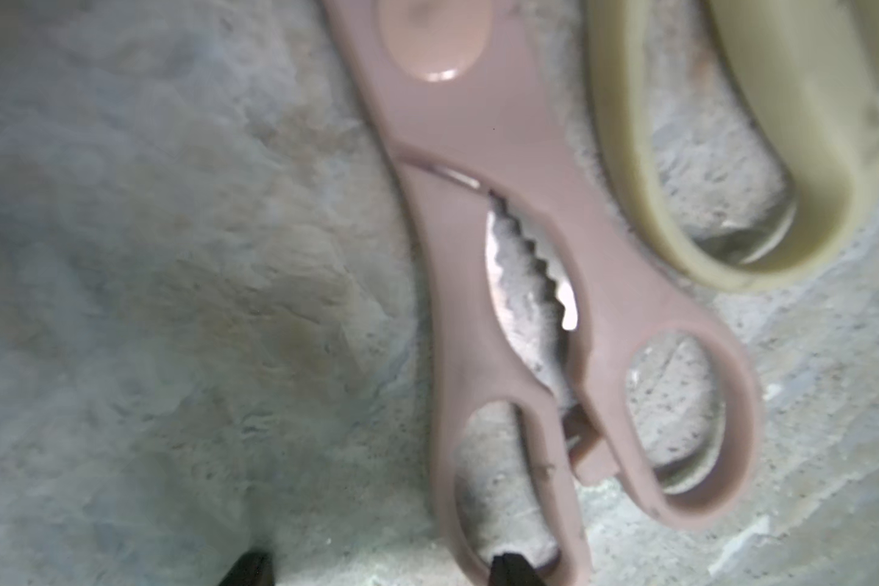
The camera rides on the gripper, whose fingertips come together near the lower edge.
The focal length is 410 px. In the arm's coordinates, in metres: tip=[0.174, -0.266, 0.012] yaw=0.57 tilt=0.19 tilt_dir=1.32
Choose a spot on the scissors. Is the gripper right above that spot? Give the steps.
Scissors: at (427, 28)
Where the gripper would land: (377, 550)
Gap right in the image ≈ 0.008 m
Gap up in the image ≈ 0.099 m
Image right, in the arm's axes = (cos(yaw), sin(yaw)) = (cos(0.57), sin(0.57)) = (0.842, 0.540)
Image up, in the arm's axes = (-sin(yaw), cos(yaw)) = (-0.540, 0.842)
Move = gap right * image right + gap up * image up = 0.008 * (0.842, 0.540) + 0.099 * (-0.540, 0.842) = (-0.047, 0.088) m
Goal = tip + move = (0.174, -0.266) + (-0.047, 0.088) = (0.127, -0.178) m
Distance to move = sqrt((-0.047)^2 + 0.088^2) = 0.100 m
Lined up (within 0.02 m)? 0.100 >= 0.02, so no
